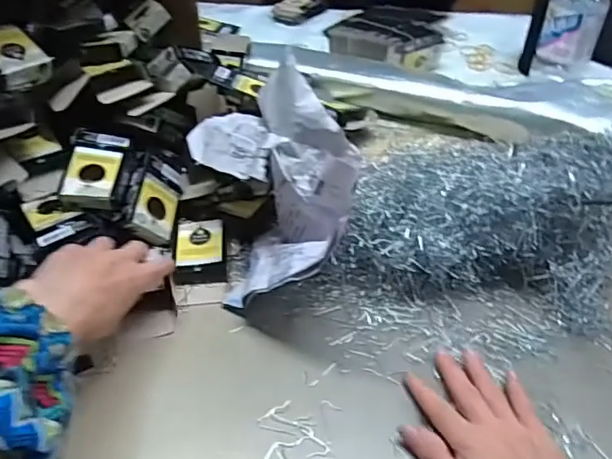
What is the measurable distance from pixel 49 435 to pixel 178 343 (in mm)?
199

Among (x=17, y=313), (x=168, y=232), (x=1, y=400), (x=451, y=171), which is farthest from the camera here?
(x=168, y=232)

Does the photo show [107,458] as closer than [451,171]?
Yes

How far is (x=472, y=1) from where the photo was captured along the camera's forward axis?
2118 mm

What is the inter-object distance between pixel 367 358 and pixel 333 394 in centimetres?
4.7

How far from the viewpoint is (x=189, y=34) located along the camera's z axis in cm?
67.8

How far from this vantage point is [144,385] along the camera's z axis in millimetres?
436

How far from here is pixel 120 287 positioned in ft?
1.34

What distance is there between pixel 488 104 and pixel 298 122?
1.113ft

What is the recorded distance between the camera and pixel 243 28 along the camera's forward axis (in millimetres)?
1002

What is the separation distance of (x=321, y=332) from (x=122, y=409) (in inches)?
7.03

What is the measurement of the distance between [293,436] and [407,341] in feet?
0.43

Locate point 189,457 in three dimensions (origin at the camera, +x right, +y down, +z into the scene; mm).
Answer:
(-87, 170, 388)

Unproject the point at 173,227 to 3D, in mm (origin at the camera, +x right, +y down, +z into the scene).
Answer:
(-142, -2, 558)

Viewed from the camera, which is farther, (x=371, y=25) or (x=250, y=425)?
(x=371, y=25)

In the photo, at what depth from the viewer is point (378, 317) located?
48.2 centimetres

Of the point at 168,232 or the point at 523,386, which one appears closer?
the point at 523,386

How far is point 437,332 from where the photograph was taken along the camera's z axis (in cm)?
46.7

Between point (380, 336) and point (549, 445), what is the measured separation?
0.15 metres

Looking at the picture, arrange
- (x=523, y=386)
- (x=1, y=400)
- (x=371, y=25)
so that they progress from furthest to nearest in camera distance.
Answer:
1. (x=371, y=25)
2. (x=523, y=386)
3. (x=1, y=400)

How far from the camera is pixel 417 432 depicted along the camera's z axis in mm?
380

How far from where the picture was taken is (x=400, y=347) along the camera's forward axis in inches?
18.00

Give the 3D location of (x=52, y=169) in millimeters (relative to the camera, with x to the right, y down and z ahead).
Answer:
(-269, -64, 552)
